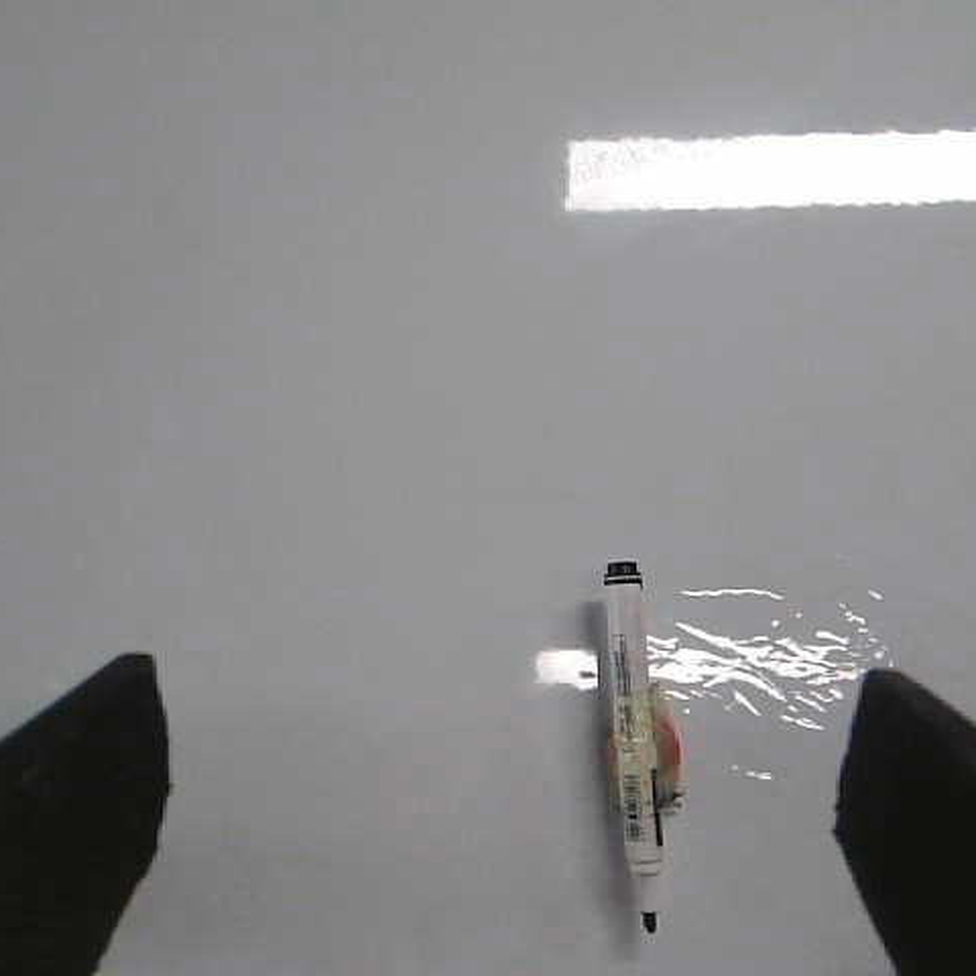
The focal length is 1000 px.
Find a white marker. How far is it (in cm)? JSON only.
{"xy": [625, 672], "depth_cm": 39.4}
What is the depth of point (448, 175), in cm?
47.6
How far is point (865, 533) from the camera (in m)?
0.437
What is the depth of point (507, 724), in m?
0.411
